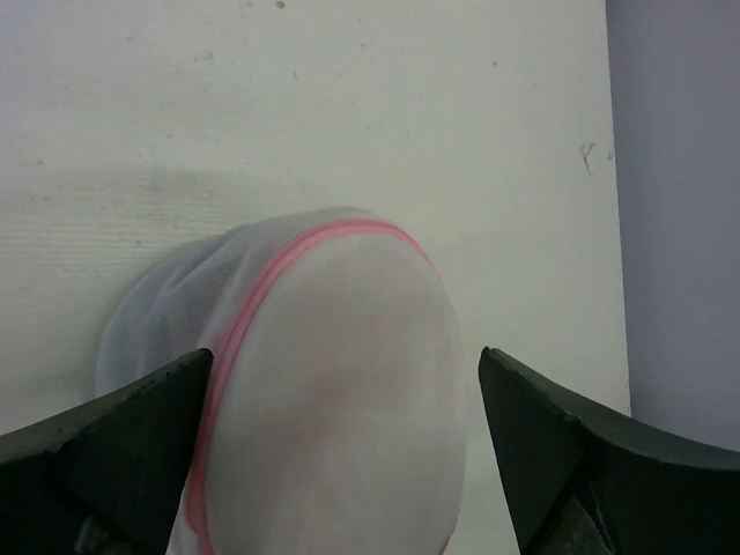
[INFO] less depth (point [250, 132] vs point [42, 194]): point [42, 194]
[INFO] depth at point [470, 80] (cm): 42.9
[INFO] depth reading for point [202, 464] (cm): 13.6
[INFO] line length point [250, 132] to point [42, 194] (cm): 11.9
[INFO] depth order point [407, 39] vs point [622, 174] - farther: point [622, 174]
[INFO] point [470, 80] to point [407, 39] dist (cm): 8.2
